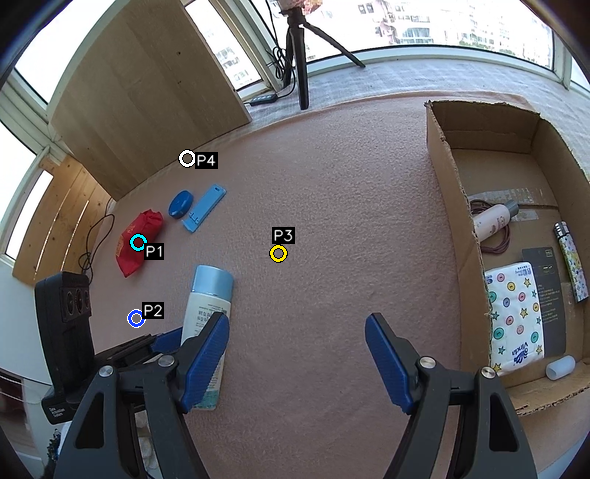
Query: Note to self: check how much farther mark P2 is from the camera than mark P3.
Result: The offset in depth of mark P2 relative to mark P3 is 5.9cm.
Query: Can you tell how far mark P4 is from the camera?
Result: The distance between the camera and mark P4 comes out to 42.7cm.
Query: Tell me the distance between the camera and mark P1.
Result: In camera coordinates, mark P1 has a depth of 30.9cm.
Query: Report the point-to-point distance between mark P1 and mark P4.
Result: Measured in 3D, the distance from mark P1 to mark P4 is 22.5cm.
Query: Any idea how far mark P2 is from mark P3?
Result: The estimated distance from mark P3 to mark P2 is 26.7cm.
